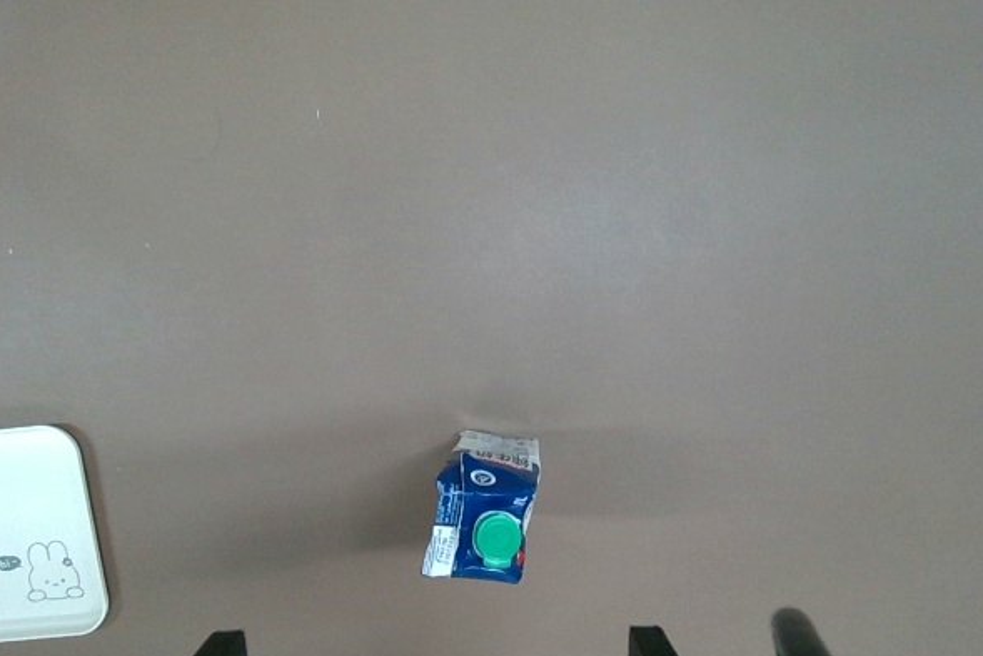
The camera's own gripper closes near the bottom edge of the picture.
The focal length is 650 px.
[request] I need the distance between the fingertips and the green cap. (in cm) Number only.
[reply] 26.6
